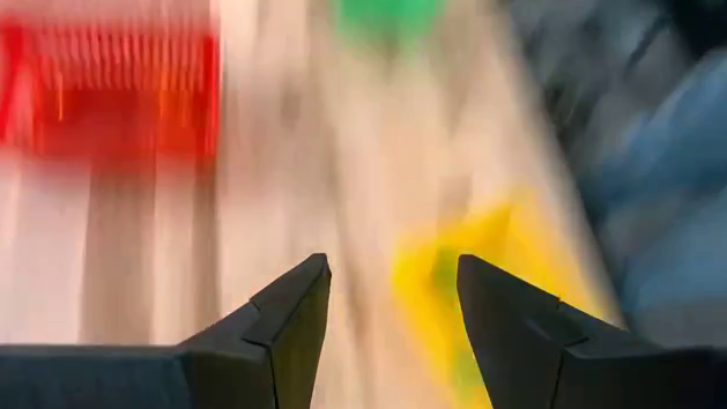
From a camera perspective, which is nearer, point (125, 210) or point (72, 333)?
point (72, 333)

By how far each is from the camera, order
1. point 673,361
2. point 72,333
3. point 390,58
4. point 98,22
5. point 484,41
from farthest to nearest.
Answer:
point 484,41 → point 390,58 → point 98,22 → point 72,333 → point 673,361

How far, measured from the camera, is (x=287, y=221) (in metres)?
0.298

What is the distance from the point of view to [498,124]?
15.14 inches

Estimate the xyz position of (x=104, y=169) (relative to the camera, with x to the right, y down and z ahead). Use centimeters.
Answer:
(-19.7, -2.7, 28.3)

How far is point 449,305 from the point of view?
296 mm

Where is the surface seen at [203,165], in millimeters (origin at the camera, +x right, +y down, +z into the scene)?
(-128, -31, 301)

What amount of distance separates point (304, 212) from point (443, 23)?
282mm

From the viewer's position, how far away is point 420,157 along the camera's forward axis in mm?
348

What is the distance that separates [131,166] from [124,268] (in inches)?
3.16

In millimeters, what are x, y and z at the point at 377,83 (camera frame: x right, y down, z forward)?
(14, -120, 373)

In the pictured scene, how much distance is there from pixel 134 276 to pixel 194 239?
0.046 meters

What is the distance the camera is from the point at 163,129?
0.305m

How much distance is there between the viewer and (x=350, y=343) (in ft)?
0.891

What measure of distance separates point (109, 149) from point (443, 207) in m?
0.276

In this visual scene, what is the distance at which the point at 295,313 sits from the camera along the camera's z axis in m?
0.069

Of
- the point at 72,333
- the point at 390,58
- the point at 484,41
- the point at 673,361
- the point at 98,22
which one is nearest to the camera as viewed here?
the point at 673,361

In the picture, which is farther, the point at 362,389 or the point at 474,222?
the point at 474,222

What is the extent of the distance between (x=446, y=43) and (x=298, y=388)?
1.369 feet

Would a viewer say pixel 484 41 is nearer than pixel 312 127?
No

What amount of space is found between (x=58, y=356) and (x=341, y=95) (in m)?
0.345

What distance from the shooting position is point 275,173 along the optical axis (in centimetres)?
31.2

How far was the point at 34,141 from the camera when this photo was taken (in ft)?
0.878
